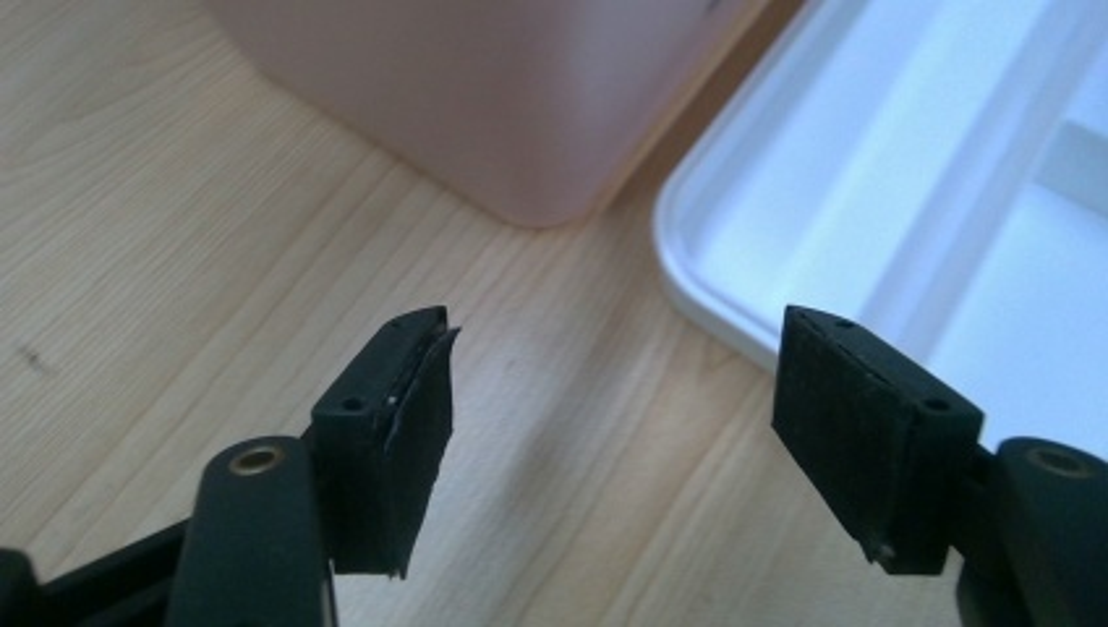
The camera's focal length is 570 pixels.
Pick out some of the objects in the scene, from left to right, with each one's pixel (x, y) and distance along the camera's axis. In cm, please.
pink plastic container: [534, 113], 13.5 cm
white plastic tray: [931, 176], 18.7 cm

